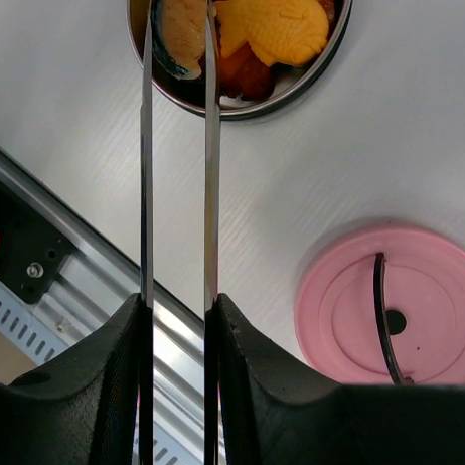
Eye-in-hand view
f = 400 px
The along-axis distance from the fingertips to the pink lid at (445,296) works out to 1.9in.
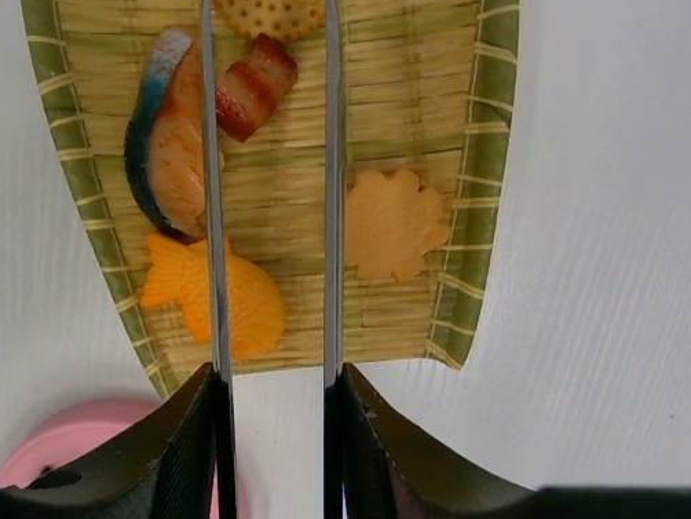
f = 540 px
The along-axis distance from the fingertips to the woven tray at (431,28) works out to 4.8in.
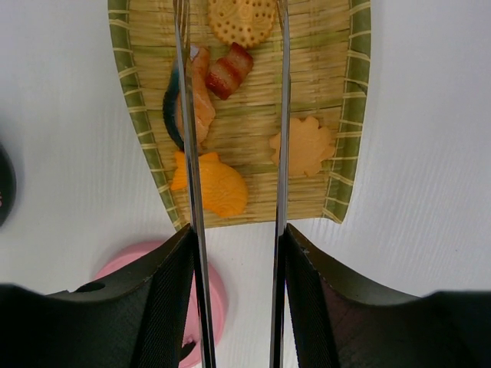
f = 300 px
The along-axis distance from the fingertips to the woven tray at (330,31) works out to 5.2in.
